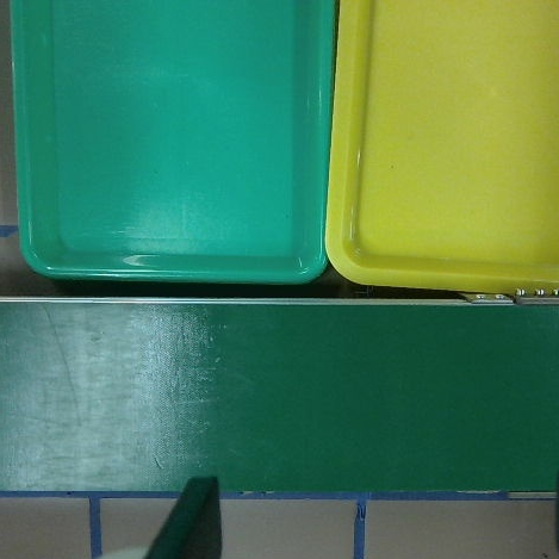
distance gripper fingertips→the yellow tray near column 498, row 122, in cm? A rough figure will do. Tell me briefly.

Close to 38 centimetres.

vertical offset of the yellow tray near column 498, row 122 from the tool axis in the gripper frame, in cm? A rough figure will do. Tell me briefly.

It's 16 centimetres up in the gripper's frame.

